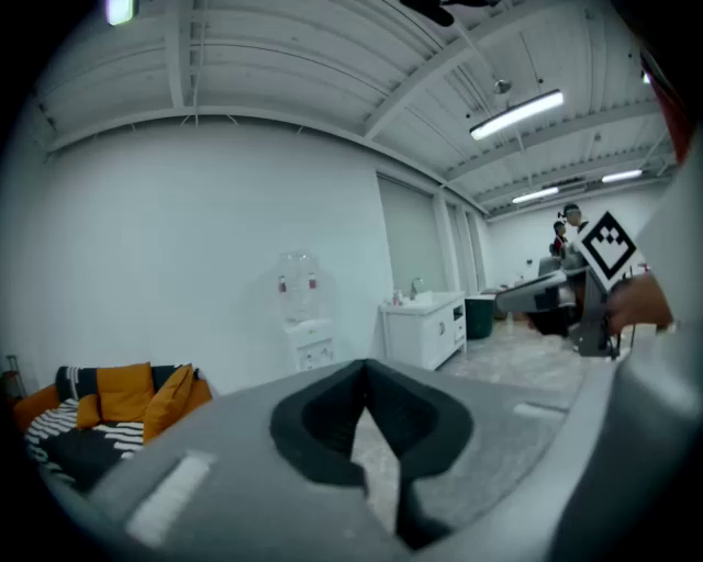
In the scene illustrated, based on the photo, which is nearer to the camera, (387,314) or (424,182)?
(387,314)

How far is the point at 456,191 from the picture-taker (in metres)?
3.256

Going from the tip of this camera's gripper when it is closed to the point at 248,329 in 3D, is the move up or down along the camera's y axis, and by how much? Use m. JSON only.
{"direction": "down", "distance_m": 0.371}

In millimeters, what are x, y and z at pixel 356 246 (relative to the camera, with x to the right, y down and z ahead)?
(-26, -353, 1812)

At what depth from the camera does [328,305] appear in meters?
1.576

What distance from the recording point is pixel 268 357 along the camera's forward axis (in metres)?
1.227

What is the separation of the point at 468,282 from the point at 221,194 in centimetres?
482.8

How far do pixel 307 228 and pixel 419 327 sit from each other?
1429mm

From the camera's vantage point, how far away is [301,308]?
3.832 feet

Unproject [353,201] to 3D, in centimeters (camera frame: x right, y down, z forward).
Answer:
(-6.6, -90.6, 184.3)

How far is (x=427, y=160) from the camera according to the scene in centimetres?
251.2

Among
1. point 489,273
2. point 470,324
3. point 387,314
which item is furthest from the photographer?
point 489,273

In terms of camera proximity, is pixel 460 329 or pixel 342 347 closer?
pixel 342 347

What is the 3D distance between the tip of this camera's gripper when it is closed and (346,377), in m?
0.032

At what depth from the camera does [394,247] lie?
232.1 centimetres

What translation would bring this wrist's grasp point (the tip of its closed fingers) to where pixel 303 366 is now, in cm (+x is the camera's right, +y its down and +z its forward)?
(-40.0, 57.6, 95.4)

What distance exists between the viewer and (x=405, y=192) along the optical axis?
2698 mm

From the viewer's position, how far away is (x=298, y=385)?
2.74 inches

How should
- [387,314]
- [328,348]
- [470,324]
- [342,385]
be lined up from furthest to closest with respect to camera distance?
1. [470,324]
2. [387,314]
3. [328,348]
4. [342,385]

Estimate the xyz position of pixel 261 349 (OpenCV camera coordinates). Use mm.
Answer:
(-812, 603, 1208)

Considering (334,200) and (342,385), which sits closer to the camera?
(342,385)

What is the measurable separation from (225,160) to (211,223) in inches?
25.67

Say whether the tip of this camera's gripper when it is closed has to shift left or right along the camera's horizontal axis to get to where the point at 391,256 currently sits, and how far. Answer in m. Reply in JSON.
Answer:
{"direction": "right", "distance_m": 0.448}

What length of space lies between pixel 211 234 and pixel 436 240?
135.53 inches

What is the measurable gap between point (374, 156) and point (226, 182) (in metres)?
1.968

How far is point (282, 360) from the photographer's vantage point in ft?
4.230

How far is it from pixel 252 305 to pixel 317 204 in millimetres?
1153
